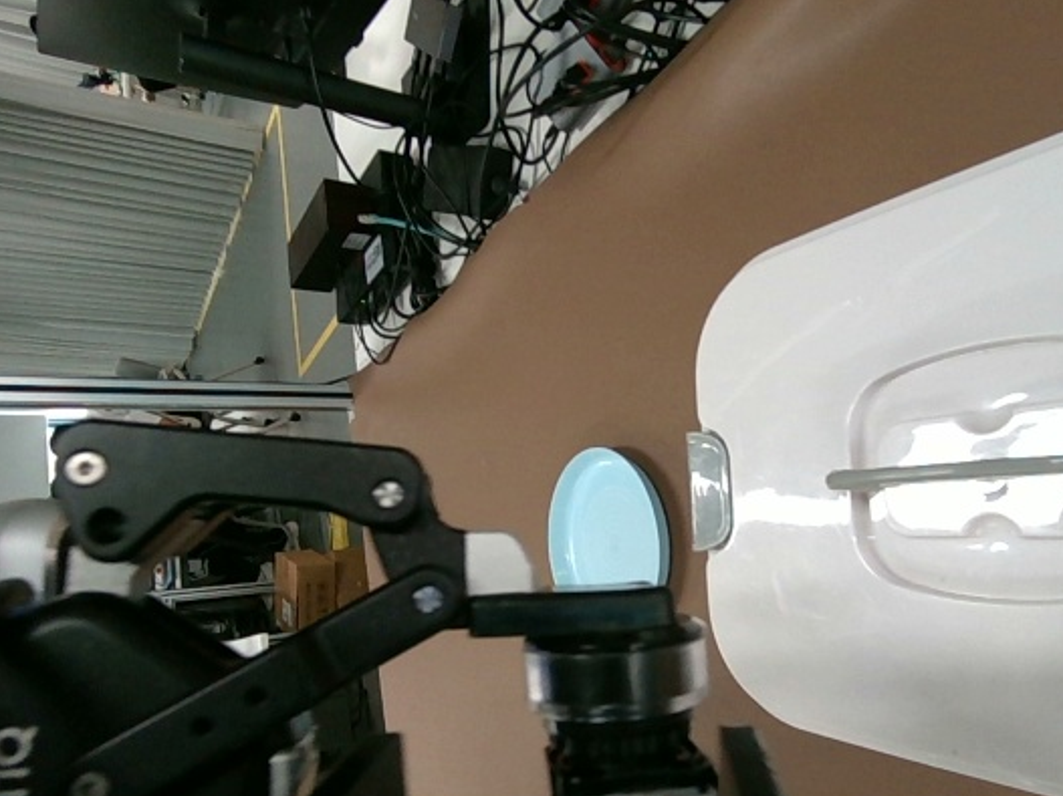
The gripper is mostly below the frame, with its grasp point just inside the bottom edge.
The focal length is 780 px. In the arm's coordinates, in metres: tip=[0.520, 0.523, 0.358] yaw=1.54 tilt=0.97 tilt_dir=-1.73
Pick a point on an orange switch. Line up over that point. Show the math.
Orange switch: pixel (626, 794)
Spot straight below the gripper: (1037, 632)
Offset right in the image ~ 0.037 m (measured in the arm's xy plane; from this camera angle, the point appears left of the landing spot)
Offset up in the image ~ 0.007 m (measured in the arm's xy plane; from this camera angle, the point appears below the landing spot)
Image right, in the arm's axes = (cos(yaw), sin(yaw)) = (cos(1.54), sin(1.54)) = (0.031, 1.000)
Image up, in the arm's axes = (-sin(yaw), cos(yaw)) = (-1.000, 0.031)
Move = offset right * image right + offset up * image up = 0.037 * (0.031, 1.000) + 0.007 * (-1.000, 0.031) = (-0.006, 0.037) m
New position = tip + move = (0.520, 0.523) + (-0.006, 0.037) = (0.514, 0.560) m
Distance to move = sqrt((-0.006)**2 + 0.037**2) = 0.037 m
Lined up before moving (within 0.02 m)? 0.037 >= 0.02, so no
